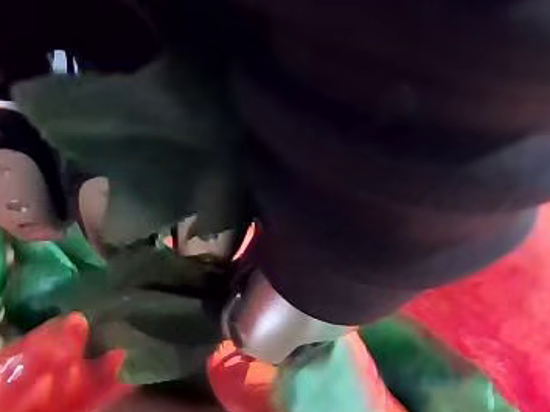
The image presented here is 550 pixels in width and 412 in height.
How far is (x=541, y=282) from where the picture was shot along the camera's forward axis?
0.118 meters

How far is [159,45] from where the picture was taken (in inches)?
2.62

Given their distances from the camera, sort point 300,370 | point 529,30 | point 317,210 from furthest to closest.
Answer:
point 300,370, point 317,210, point 529,30

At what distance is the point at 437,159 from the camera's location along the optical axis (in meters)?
0.057

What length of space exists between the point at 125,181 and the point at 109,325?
4.2 centimetres

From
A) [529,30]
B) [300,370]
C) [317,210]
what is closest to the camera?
[529,30]

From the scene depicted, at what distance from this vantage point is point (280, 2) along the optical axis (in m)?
0.053

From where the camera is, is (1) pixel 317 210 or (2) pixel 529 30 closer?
(2) pixel 529 30

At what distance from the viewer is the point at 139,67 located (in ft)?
0.227

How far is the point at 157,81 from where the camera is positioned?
6.8 cm

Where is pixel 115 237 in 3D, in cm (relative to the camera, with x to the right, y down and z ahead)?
(-3.1, 0.6, 8.9)

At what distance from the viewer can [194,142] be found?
0.245 feet

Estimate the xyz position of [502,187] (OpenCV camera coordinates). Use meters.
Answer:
(0.026, -0.002, 0.059)

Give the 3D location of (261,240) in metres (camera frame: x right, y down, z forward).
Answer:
(-0.002, 0.006, 0.080)

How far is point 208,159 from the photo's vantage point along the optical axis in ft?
0.251

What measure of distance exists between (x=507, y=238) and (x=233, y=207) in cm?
4.2

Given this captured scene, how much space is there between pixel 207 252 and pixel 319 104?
0.043m

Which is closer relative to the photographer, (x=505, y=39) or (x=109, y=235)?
(x=505, y=39)

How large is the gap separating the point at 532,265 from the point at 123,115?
0.097m

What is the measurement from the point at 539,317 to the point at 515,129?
9.0cm

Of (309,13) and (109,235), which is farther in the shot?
(109,235)

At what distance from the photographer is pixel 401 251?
0.069 m

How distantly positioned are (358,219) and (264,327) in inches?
1.40
